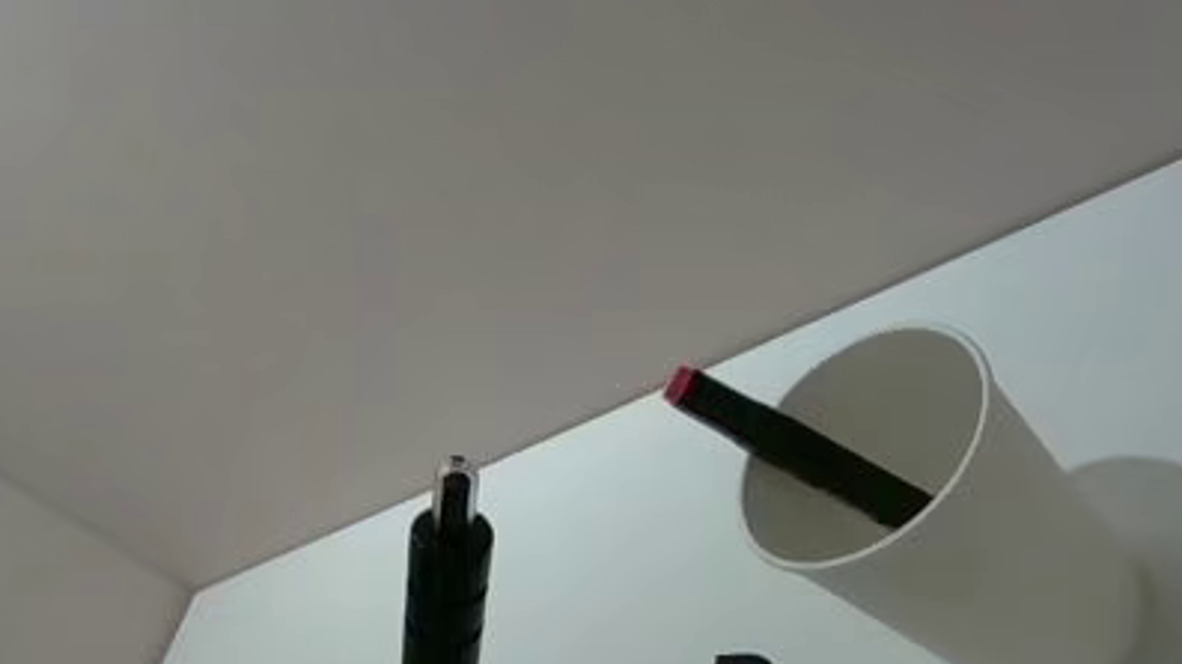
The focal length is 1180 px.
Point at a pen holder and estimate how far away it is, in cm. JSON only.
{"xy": [972, 540], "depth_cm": 32.1}
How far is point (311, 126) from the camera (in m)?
0.595
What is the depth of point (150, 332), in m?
0.766
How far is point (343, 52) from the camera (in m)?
0.555
